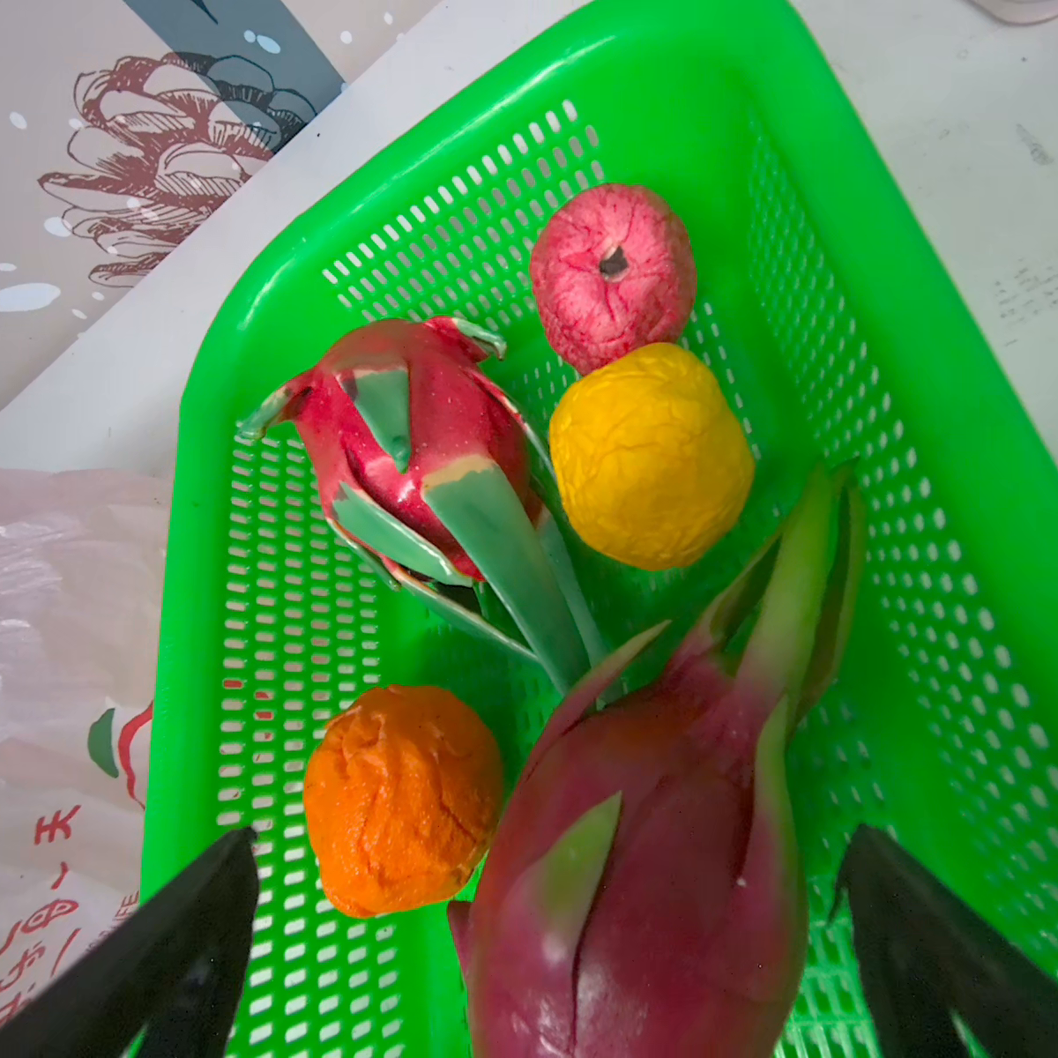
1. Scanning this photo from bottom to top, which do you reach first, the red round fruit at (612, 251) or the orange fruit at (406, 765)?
the orange fruit
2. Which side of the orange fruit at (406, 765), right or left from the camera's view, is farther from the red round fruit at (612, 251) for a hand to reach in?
left
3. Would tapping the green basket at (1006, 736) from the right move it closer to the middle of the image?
yes
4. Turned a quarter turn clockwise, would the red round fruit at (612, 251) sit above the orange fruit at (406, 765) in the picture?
no
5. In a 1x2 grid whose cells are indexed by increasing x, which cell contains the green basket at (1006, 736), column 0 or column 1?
column 1
